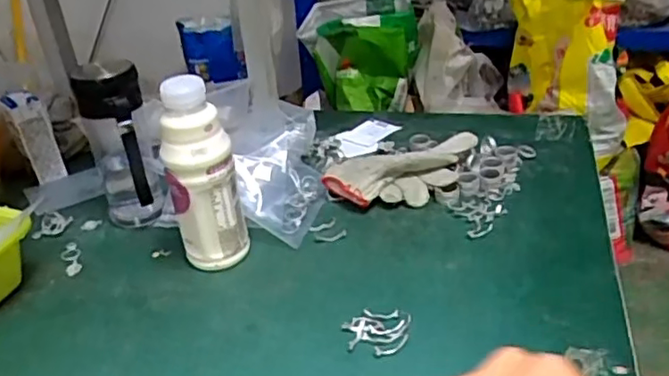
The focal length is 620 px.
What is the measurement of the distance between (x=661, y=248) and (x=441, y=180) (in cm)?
129.9

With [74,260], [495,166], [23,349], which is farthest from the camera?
[495,166]

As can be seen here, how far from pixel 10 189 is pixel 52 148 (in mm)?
76

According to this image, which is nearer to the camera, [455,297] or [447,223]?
[455,297]

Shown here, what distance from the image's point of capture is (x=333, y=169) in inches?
29.62

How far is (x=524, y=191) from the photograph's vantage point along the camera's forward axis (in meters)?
0.722

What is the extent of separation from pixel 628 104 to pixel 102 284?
1.622m

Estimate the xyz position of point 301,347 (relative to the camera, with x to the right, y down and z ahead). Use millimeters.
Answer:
(-28, 139, 536)

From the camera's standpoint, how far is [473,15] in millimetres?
1852

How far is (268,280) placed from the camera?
0.618 meters

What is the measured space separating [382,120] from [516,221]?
30.9cm

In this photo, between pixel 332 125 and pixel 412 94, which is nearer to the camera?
pixel 332 125

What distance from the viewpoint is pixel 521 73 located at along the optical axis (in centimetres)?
171.3

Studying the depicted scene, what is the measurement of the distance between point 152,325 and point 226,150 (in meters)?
0.177

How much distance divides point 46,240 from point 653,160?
62.08 inches

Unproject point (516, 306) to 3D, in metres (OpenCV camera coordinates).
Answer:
(0.161, 0.105, 0.544)

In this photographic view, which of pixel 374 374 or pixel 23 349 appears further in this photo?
pixel 23 349

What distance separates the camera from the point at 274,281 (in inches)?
24.33

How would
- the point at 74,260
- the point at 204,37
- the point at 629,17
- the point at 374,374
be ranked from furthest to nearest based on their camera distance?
1. the point at 204,37
2. the point at 629,17
3. the point at 74,260
4. the point at 374,374

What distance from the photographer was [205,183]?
584 millimetres

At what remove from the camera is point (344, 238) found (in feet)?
2.210

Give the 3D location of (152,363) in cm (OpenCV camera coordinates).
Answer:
(-15.8, 15.3, 53.7)

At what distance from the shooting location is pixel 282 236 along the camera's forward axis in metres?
0.686
